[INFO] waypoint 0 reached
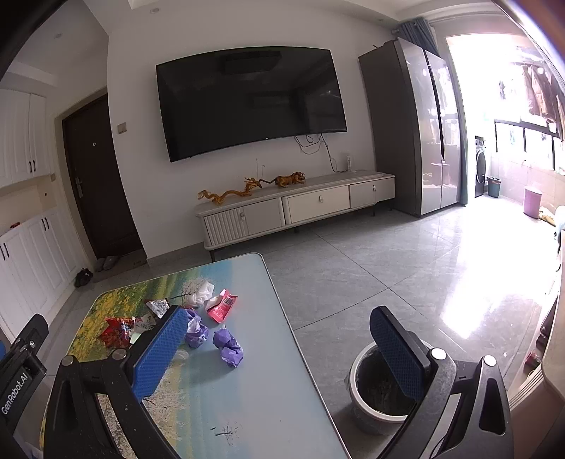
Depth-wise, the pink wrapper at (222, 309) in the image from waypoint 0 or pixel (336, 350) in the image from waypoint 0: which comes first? The pink wrapper at (222, 309) in the image from waypoint 0
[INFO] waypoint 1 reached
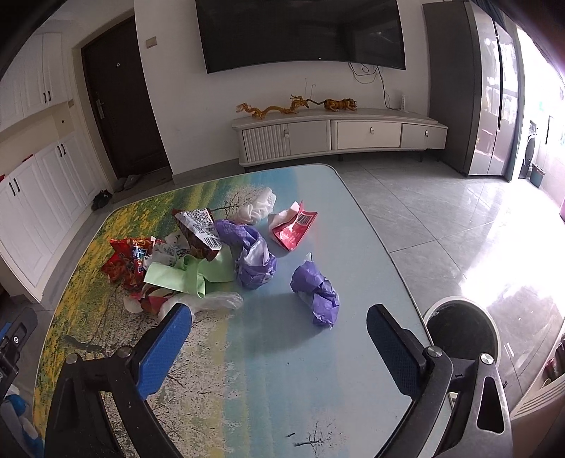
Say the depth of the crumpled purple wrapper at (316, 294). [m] Approx. 0.19 meters
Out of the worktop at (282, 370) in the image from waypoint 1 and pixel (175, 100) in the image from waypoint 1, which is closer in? The worktop at (282, 370) in the image from waypoint 1
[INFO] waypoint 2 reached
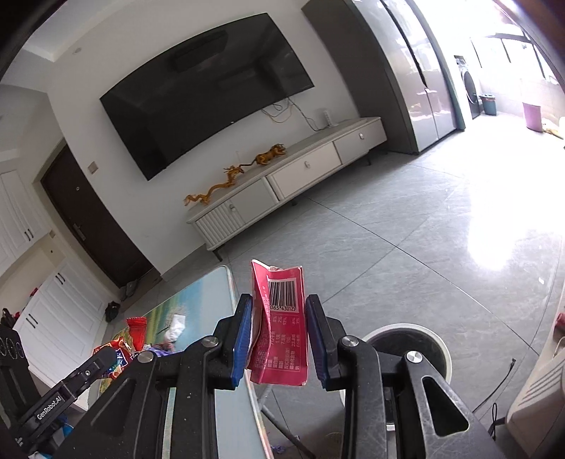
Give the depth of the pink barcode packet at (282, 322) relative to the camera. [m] Approx. 0.12 meters
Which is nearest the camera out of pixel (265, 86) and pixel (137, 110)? Pixel (137, 110)
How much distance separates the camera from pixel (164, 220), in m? Approx. 1.63 meters
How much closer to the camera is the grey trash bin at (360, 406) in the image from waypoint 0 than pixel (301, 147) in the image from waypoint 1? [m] 1.01 meters
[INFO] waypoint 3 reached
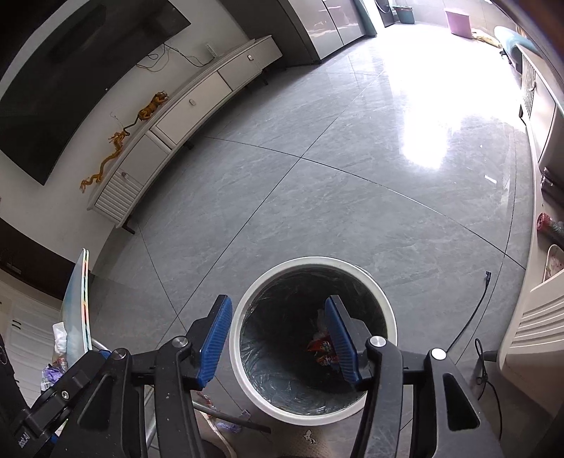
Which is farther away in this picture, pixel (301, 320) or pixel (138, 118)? Pixel (138, 118)
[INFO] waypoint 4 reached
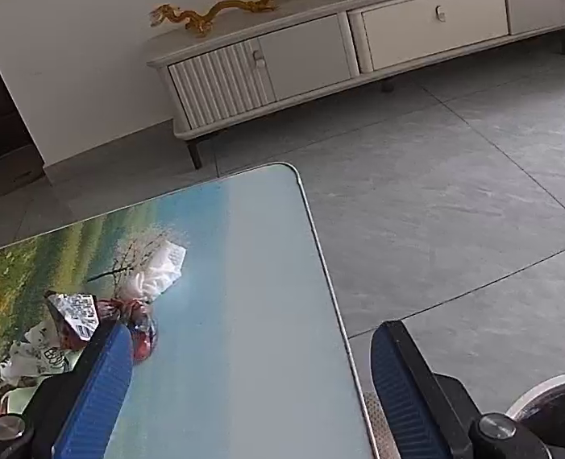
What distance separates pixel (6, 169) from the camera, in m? Approx. 2.20 meters
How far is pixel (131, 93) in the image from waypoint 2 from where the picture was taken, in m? Approx. 1.05 meters
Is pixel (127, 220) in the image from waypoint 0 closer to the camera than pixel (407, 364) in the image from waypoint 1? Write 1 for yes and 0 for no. 0
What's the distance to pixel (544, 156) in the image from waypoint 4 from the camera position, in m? Approx. 1.24 meters
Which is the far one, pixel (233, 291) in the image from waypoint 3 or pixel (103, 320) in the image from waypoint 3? Pixel (103, 320) in the image from waypoint 3
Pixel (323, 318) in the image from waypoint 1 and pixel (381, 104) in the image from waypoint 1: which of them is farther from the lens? Pixel (381, 104) in the image from waypoint 1
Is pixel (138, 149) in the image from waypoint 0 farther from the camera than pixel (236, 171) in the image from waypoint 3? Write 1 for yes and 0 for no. 1
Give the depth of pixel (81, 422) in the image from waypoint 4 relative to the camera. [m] Approx. 0.08 meters
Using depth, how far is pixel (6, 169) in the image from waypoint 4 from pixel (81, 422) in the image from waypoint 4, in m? Approx. 2.52 meters
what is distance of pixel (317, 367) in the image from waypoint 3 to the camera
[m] Approx. 0.42 meters
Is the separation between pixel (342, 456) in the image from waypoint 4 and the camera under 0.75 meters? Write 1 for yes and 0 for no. 1
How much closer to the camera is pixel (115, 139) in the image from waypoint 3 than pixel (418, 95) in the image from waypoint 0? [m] 0.22 meters
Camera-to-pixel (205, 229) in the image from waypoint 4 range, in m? Approx. 0.55 meters
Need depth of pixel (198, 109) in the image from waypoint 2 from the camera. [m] Approx. 1.32 meters
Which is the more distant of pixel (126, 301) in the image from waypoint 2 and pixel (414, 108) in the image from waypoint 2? Pixel (126, 301) in the image from waypoint 2
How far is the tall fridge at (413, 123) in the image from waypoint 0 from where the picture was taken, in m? Approx. 1.40 meters
